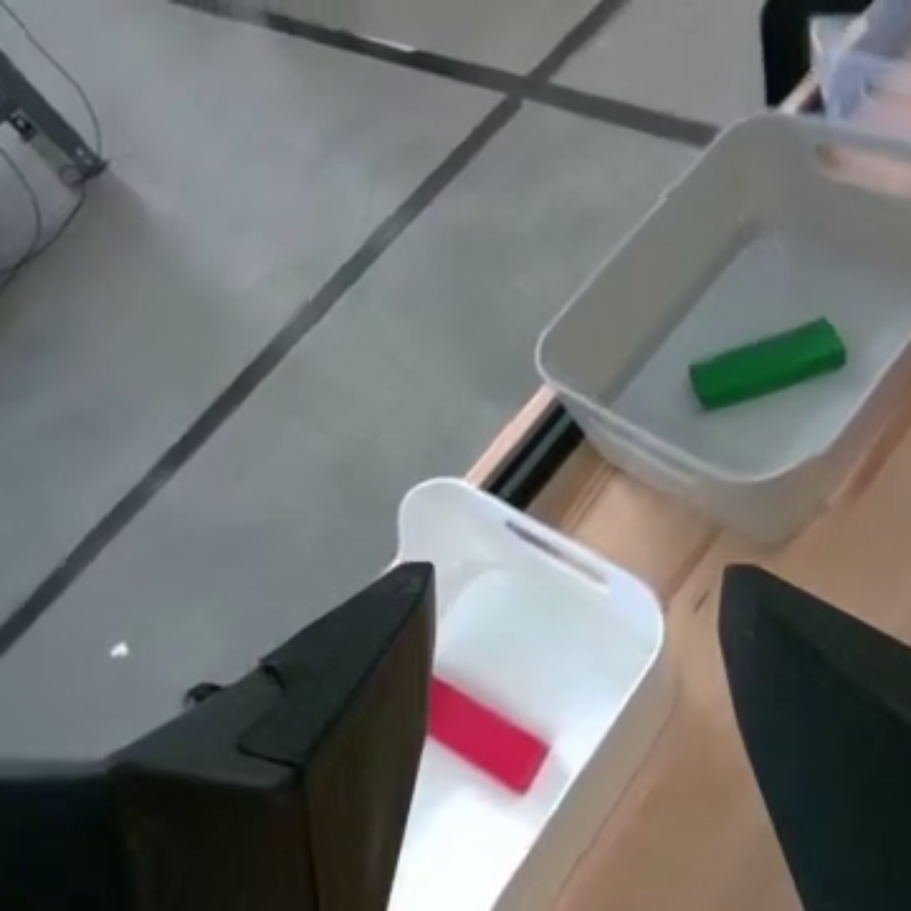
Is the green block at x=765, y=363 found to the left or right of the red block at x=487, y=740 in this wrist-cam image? Right.
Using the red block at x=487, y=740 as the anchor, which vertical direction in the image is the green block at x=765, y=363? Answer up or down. Up.
